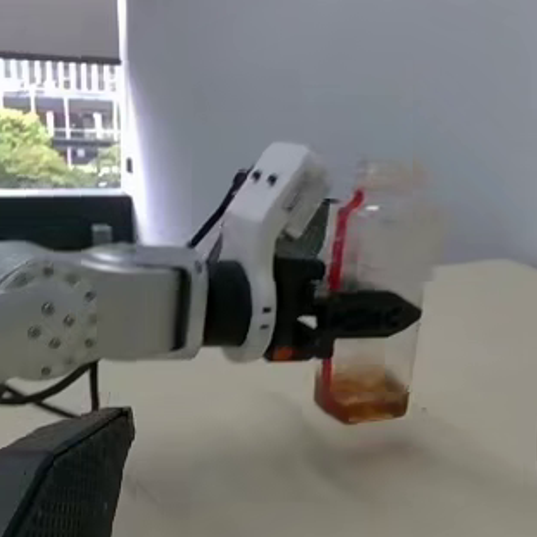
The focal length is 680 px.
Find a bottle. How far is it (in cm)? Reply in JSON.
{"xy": [384, 235], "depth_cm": 37.3}
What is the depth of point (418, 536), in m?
0.343
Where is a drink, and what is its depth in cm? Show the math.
Position in the image: (361, 394)
Endpoints: (315, 400), (407, 390)
Apparent span = √((407 - 315)² + (400 - 390)²) = 93 px
Real span ≈ 5.9 cm
Distance = focal length × real span / apparent span = 680 × 5.9 / 93 = 43.1 cm
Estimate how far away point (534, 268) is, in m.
0.826
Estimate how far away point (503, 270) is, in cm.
81.2
